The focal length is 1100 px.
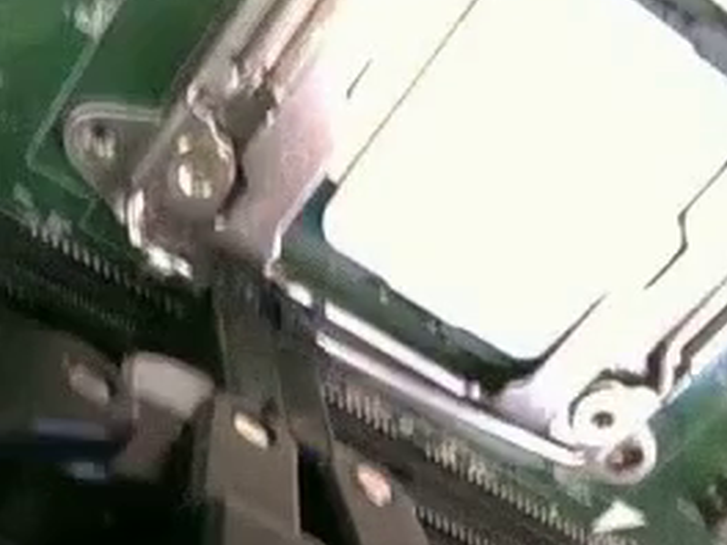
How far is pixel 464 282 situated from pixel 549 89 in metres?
0.03

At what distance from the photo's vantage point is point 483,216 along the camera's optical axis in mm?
147

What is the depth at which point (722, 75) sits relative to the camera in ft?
0.47

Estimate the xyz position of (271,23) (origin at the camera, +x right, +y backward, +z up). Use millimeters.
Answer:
(-11, -134, 29)

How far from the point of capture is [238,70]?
137mm

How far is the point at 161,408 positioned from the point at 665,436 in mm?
89

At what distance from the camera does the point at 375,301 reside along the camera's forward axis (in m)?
0.16

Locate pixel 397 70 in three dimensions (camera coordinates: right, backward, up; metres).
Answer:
(0.004, -0.139, 0.024)

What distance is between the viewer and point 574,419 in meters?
0.17

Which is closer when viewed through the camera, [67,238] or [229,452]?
[229,452]

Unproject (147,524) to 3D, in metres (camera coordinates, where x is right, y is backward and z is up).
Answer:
(-0.022, -0.108, -0.026)

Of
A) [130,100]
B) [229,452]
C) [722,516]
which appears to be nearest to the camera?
[229,452]

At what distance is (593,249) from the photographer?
0.15 meters

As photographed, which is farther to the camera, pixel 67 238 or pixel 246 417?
pixel 67 238

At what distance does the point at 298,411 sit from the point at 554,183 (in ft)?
0.14

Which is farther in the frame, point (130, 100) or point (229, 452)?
point (130, 100)

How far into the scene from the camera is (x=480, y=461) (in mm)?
173

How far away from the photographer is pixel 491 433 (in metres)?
0.17

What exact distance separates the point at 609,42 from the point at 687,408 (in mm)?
62

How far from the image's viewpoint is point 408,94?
13.9 centimetres

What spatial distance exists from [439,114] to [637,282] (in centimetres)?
3.8

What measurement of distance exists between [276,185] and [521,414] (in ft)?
0.17

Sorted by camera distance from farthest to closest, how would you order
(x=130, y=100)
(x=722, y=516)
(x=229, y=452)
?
(x=722, y=516), (x=130, y=100), (x=229, y=452)
